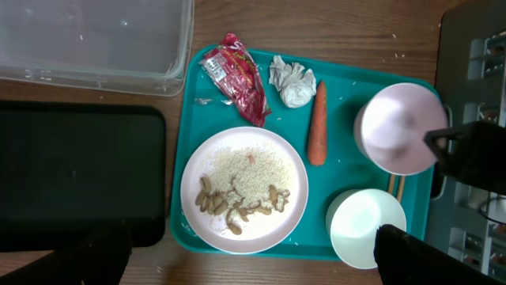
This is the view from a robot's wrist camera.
1. Horizontal alignment with the white bowl at (366, 209) requires moving which way, left or right?
right
2. Where is the red wrapper at (227, 62) relative to my fingertips, in my own frame?
left: 3.8 cm, up: 1.3 cm and forward: 31.0 cm
3. Check whether the plate at (267, 229) lies right of the TCP.
yes
4. My fingers vs the teal tray at (349, 172): how far apart, left to right?
right: 15.5 cm
5. how far ahead along the gripper direction is the carrot at (317, 146)
27.0 cm
